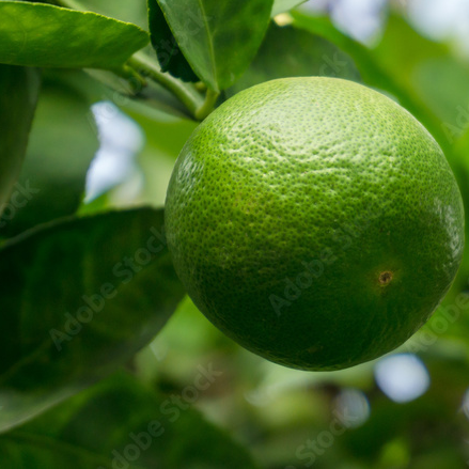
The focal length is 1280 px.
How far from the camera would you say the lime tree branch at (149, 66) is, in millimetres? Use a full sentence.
In this image, the depth of the lime tree branch at (149, 66) is roughly 232mm.
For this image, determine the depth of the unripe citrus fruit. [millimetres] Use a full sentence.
From the viewpoint of this photo, the unripe citrus fruit is 205mm away.
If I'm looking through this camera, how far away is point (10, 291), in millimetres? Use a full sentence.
Point (10, 291) lies at roughly 253mm from the camera.
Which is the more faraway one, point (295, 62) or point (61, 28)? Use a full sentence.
In this photo, of point (295, 62) and point (61, 28), the more distant one is point (295, 62).
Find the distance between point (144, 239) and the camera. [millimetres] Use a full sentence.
The camera is separated from point (144, 239) by 252mm.
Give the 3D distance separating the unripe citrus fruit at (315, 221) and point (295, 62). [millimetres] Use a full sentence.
The distance from the unripe citrus fruit at (315, 221) to point (295, 62) is 50mm.
